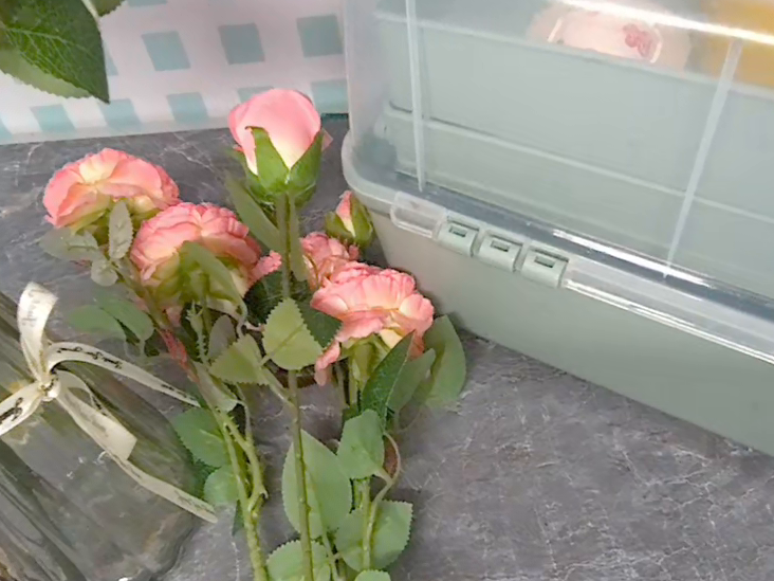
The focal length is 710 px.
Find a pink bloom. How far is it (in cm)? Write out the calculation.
Pixel: (111, 177)
Edges: (44, 194), (170, 176)
Size in the image = sqrt((170 - 44)^2 + (194 - 176)^2) = 127 px
True size: about 7.2 cm
Distance from the camera = focal length * true size / size in the image = 710 * 7.2 / 127 = 40.3 cm
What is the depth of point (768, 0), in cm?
21.2
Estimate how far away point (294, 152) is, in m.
0.396
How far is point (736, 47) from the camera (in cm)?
21.9
